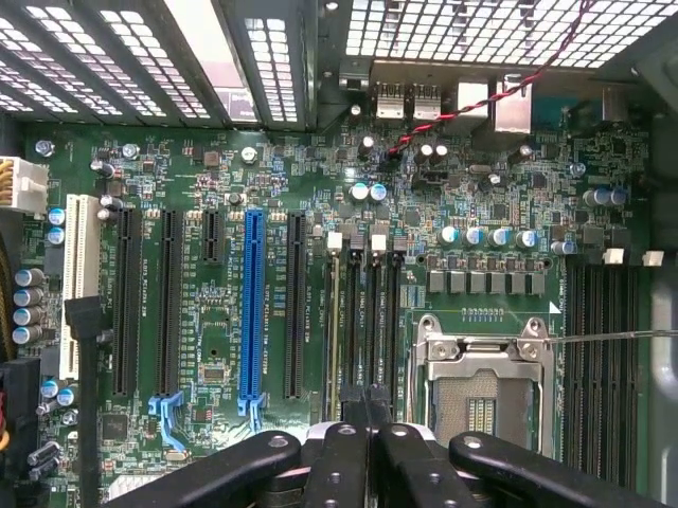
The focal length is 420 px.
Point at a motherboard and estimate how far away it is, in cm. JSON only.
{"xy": [269, 270], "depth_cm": 20.9}
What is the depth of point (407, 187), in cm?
21.4
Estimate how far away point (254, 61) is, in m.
0.142
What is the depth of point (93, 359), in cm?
19.2
